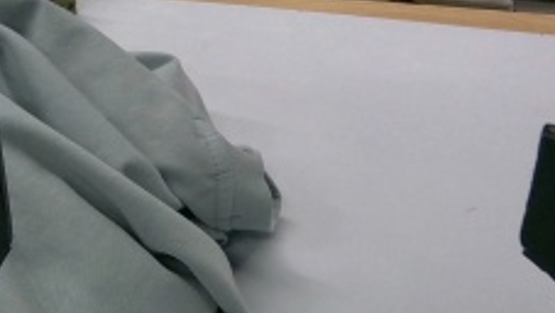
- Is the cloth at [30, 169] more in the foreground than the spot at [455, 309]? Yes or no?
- Yes
